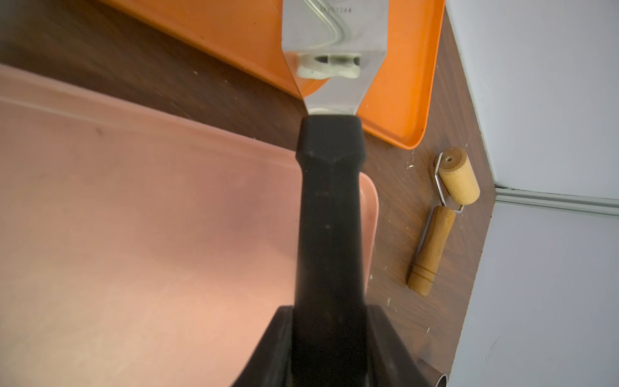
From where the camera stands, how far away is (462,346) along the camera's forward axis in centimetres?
60.2

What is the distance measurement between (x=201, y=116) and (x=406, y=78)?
9.27 inches

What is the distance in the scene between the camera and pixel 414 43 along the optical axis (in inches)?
10.27

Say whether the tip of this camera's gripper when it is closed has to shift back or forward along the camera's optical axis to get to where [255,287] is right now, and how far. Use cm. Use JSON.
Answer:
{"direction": "forward", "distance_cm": 7.0}

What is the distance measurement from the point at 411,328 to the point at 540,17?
1.481 ft

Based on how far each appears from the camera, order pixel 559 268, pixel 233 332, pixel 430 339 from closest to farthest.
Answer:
1. pixel 233 332
2. pixel 430 339
3. pixel 559 268

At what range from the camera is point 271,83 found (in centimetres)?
15.4

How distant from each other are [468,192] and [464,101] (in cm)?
17.7

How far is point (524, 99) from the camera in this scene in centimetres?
38.5

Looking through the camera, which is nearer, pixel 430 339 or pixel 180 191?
pixel 180 191

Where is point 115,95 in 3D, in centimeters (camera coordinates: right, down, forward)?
(-9.7, -4.5, 10.5)

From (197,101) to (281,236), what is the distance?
10.6cm

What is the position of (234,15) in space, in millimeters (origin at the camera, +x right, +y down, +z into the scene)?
(-50, -106, 137)

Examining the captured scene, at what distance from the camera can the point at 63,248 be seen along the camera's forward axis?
0.10 m

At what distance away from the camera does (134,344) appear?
118mm

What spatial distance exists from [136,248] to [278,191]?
93mm

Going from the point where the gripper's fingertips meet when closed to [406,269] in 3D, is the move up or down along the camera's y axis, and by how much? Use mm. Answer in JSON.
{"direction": "down", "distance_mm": 55}

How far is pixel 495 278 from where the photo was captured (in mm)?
614

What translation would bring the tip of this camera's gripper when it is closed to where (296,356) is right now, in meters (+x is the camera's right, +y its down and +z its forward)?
(-0.006, 0.000, -0.023)

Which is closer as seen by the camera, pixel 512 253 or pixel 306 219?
pixel 306 219

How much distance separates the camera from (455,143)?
0.40 m

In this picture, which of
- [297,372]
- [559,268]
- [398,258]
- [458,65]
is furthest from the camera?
[559,268]

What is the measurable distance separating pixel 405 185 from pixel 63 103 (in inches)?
12.40

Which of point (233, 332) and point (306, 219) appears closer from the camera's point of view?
point (306, 219)

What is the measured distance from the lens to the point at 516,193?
0.64 metres

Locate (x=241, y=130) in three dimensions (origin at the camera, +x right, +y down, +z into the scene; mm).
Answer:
(-50, -41, 148)

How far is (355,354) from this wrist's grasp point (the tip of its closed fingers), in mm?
26
